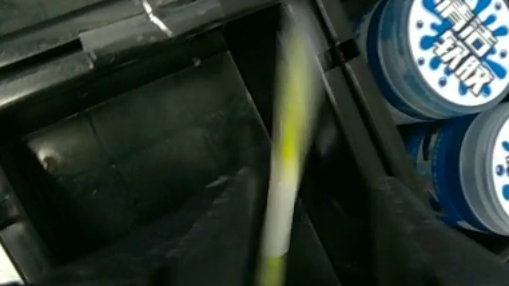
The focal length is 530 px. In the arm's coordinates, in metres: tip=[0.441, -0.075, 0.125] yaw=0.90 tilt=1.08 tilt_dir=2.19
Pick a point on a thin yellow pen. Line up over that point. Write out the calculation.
Thin yellow pen: at (285, 162)
Where the gripper would land: (214, 187)
Gap right in the image ≈ 0.018 m
Gap up in the image ≈ 0.011 m
Image right, in the arm's axes = (cos(yaw), sin(yaw)) = (cos(0.90), sin(0.90)) = (0.622, 0.783)
Image up, in the arm's axes = (-sin(yaw), cos(yaw)) = (-0.783, 0.622)
Move = gap right * image right + gap up * image up = 0.018 * (0.622, 0.783) + 0.011 * (-0.783, 0.622) = (0.003, 0.021) m
New position = tip + move = (0.441, -0.075) + (0.003, 0.021) = (0.444, -0.054) m
Length of the move = sqrt(0.003^2 + 0.021^2) = 0.021 m
Lined up before moving (within 0.02 m)? 0.021 >= 0.02, so no
